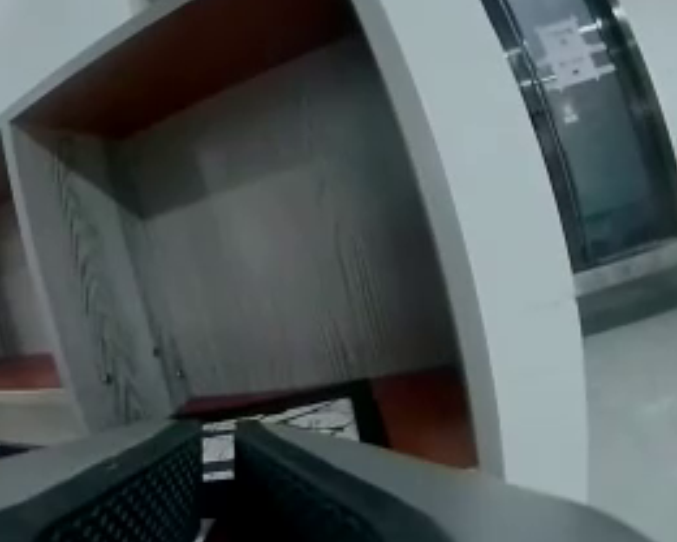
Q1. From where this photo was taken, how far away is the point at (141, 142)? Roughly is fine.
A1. It's roughly 13in from the lens.

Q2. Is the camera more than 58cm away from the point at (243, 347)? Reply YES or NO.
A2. NO.

